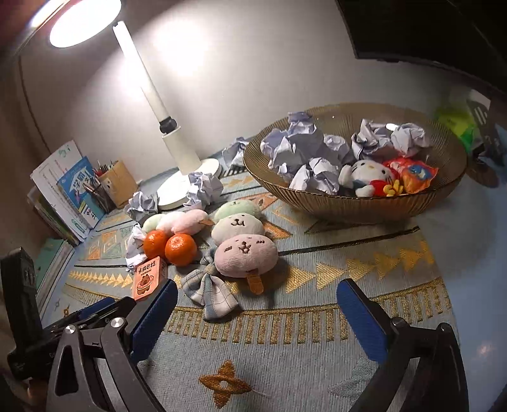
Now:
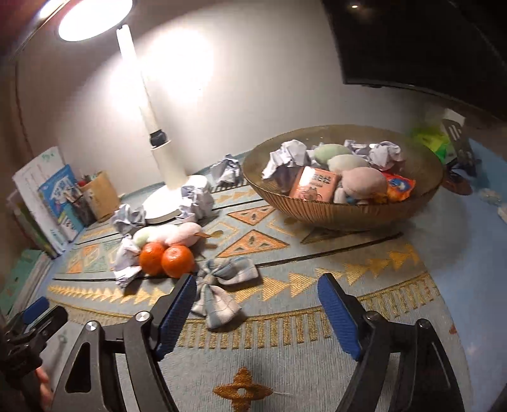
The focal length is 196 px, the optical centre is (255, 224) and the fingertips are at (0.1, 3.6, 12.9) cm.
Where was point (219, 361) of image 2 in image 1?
[208, 351]
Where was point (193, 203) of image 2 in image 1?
[199, 190]
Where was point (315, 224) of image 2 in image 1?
[319, 215]
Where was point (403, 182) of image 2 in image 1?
[424, 170]
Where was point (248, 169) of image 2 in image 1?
[251, 156]
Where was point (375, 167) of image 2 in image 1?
[396, 152]
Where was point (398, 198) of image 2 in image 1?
[417, 188]
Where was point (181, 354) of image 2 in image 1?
[176, 341]
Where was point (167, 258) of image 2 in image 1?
[170, 247]
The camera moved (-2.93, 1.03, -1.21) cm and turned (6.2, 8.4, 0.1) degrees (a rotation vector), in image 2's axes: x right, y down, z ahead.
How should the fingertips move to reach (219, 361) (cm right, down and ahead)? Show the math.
Same point in image 1: (208, 351)
Lens distortion: too large to triangulate
Depth by eye ≈ 13.0 cm
Right of the camera ≈ -3.0 cm
Down from the camera ≈ 11.2 cm
From the fingertips = (right, down, depth) - fingertips = (-3.0, 11.2, 13.0) - (0.1, 3.6, 12.9) = (-3.1, 7.6, 0.1) cm
Would the fingertips close on that exact spot? no
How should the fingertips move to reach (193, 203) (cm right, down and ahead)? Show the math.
Same point in image 1: (199, 190)
Lens distortion: small
Corrected for the turn = (199, 190) rotated by (-6.2, -8.4, -0.1) degrees = (167, 210)
Disparity in x = 167 - 193 = -26 px
Pixels from centre = 167 - 255 = -88 px
Depth = (focal length · move right - pixels from centre · move ahead) / disparity = (196 · (-2.93) - (-88) · (-1.21)) / (-26) = (-574.28 - 106.48) / (-26) = -680.76 / (-26) = 26.2 cm
Right of the camera ≈ -8.7 cm
Down from the camera ≈ -2.9 cm
From the fingertips = (right, down, depth) - fingertips = (-8.7, -2.9, 26.2) - (0.1, 3.6, 12.9) = (-8.8, -6.5, 13.3) cm
Would the fingertips close on that exact spot? no
